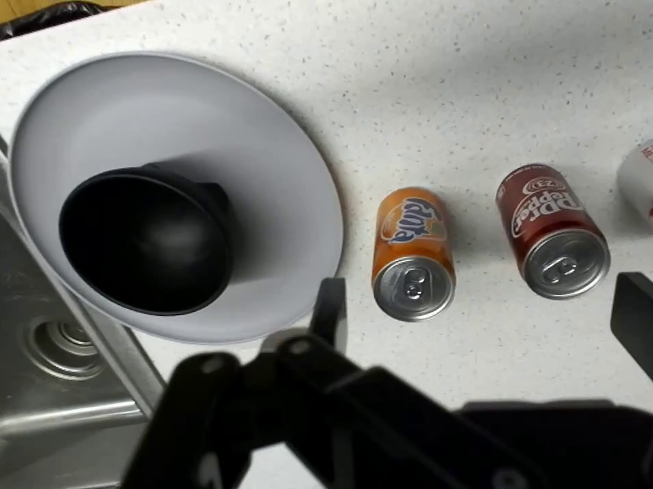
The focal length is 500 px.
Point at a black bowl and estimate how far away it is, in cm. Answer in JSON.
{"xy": [145, 241], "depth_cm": 39.7}
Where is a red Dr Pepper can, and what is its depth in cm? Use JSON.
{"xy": [548, 221], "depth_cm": 31.3}
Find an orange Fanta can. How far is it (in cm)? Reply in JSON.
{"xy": [413, 248], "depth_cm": 32.0}
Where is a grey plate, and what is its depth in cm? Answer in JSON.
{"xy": [288, 224], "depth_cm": 41.7}
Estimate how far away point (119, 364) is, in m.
0.51
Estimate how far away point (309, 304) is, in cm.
44.5
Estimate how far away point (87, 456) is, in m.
0.68
